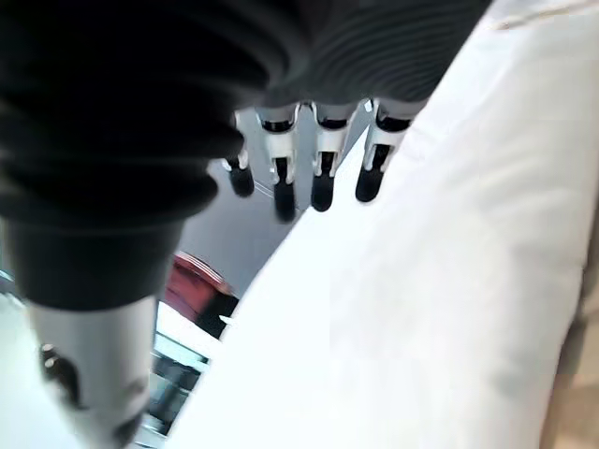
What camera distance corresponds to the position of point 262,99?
8.5cm

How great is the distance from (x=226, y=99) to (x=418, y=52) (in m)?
0.056

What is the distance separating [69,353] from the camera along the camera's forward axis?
70 mm

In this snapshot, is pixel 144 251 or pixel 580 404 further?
pixel 580 404

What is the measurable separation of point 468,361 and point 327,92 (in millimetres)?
193

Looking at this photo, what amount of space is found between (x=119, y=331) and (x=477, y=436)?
206 mm

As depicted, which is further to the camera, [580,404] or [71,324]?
[580,404]

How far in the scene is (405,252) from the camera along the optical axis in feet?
0.898

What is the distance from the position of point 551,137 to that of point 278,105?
0.221m

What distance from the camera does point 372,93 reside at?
0.093 metres

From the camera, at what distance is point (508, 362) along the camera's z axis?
17.9 cm

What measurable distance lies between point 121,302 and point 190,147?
3.9 centimetres

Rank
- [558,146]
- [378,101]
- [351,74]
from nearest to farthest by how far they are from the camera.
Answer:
[351,74], [378,101], [558,146]

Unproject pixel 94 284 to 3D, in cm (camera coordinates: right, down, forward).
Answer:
(-4.1, 1.0, 6.3)

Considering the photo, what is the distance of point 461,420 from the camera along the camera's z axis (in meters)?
0.182

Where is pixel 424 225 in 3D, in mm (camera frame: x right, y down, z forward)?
(123, -11, 262)

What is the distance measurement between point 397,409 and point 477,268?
11.8cm

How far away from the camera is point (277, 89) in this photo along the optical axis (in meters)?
0.087

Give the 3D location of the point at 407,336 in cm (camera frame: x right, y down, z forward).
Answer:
(9.8, 7.8, 23.8)

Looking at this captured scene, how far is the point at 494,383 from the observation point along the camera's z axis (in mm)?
179

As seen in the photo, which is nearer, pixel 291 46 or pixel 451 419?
pixel 291 46

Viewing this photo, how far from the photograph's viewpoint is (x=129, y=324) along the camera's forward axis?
7.2cm

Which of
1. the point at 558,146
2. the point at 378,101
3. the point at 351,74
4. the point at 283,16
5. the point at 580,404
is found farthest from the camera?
the point at 558,146
